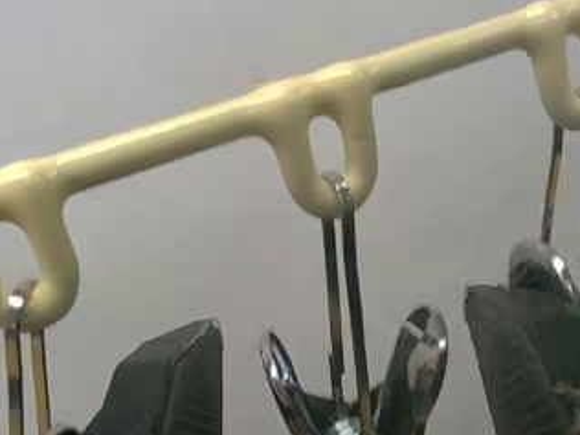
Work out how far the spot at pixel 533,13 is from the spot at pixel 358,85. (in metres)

0.038 m

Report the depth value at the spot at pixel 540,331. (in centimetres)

8.3 cm

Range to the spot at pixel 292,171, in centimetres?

12.0 cm

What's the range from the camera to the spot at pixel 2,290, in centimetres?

11.5 cm

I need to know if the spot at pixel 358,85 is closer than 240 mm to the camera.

Yes

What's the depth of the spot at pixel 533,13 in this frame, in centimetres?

13.1 cm

